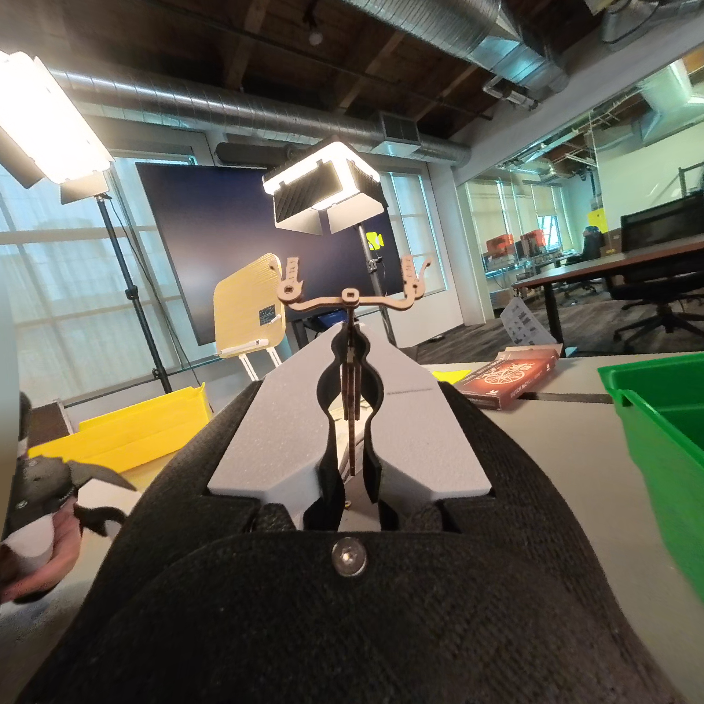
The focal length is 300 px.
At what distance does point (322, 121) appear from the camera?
303.6 centimetres

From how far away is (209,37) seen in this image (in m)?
2.504

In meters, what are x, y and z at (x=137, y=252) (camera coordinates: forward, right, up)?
(2.708, -1.968, 0.909)

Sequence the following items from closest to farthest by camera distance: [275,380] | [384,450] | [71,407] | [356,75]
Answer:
[384,450] < [275,380] < [71,407] < [356,75]

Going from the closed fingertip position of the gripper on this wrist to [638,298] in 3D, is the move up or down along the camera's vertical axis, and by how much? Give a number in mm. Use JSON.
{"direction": "up", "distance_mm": 372}

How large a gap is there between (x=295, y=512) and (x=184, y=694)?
35mm

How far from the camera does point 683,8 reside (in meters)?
2.767

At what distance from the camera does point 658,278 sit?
2.140m

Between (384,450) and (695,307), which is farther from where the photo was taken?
(695,307)

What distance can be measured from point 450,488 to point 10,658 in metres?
0.367

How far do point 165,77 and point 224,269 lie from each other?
177.2 centimetres

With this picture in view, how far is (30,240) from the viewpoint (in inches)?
91.12

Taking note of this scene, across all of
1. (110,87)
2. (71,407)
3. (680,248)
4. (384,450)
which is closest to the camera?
(384,450)

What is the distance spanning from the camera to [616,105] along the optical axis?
3.990m

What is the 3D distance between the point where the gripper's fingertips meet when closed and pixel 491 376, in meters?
0.369

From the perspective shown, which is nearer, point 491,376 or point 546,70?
point 491,376

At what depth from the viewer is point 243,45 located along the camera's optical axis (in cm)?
242.2

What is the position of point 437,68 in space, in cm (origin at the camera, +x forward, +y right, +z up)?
(353.9, 102.1, 340.3)

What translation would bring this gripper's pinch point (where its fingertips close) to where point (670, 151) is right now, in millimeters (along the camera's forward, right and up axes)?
(3989, 4466, 2802)

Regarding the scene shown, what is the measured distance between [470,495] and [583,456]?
0.263m

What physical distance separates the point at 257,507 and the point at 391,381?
0.053 m

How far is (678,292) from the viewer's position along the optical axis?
196.3cm

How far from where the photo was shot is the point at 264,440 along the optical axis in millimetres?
76

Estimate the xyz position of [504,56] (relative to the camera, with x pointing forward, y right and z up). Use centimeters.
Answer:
(278.3, 143.9, 278.3)

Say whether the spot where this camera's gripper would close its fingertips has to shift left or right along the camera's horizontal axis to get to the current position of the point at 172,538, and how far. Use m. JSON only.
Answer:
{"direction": "left", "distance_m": 0.034}

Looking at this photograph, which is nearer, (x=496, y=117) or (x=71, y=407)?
(x=71, y=407)

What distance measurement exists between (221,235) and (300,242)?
0.497 m
